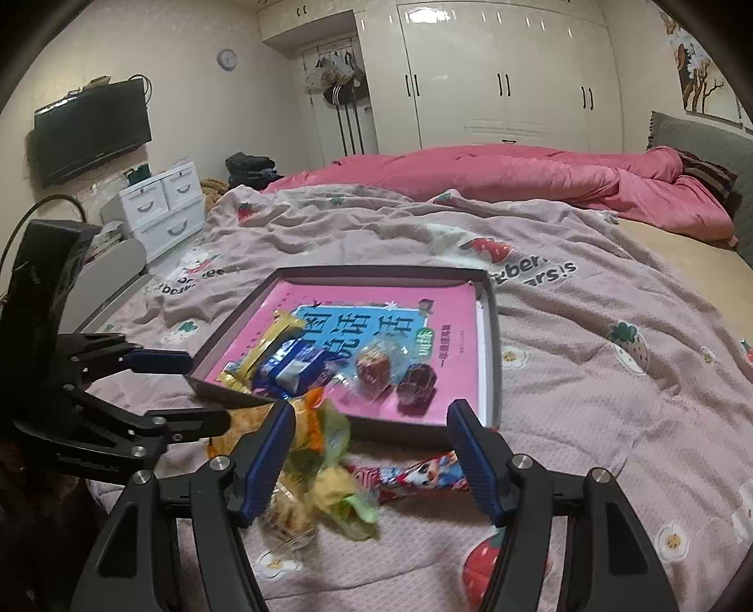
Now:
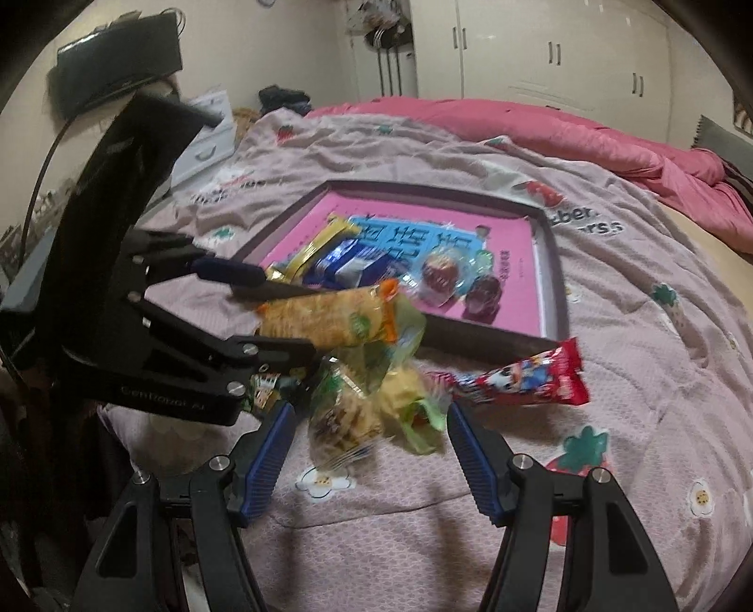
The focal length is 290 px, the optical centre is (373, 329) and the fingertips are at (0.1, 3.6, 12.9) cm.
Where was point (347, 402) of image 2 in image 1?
[280, 505]
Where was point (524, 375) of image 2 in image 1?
[441, 472]
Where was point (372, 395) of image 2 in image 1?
[304, 495]
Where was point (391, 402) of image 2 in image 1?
[323, 500]
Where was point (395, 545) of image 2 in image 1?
out of view
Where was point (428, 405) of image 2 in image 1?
[357, 501]
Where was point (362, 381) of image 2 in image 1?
[298, 482]
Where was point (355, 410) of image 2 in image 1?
[287, 512]
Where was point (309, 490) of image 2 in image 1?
[263, 571]
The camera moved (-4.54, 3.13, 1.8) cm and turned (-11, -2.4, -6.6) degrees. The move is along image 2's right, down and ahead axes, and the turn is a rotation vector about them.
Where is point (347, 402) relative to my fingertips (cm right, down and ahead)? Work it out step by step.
Match in image 1: (280, 505)
Lens distortion: too large to triangulate
Estimated depth ≈ 14.3 cm
Right of the camera = (x − centre x) × depth / focal length = (347 − 373) × 14.3 / 290 = -1.3 cm
Down from the camera = (y − centre y) × depth / focal length = (402 − 329) × 14.3 / 290 = 3.6 cm
From the fingertips = (right, down, depth) − fingertips = (-1.3, 3.6, 14.3) − (0.1, 3.6, 12.9) = (-1.4, 0.0, 1.4) cm
Between the fingers? maybe
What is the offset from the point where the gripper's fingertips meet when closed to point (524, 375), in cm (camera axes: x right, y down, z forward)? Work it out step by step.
Match in image 1: (441, 472)
Lens distortion: too large to triangulate
Estimated depth ≈ 14.2 cm
Right of the camera ≈ 8.3 cm
Down from the camera ≈ 2.5 cm
From the fingertips = (right, down, depth) − fingertips = (8.3, 2.5, 14.2) − (0.1, 3.6, 12.9) = (8.2, -1.1, 1.3) cm
Between the fingers? no
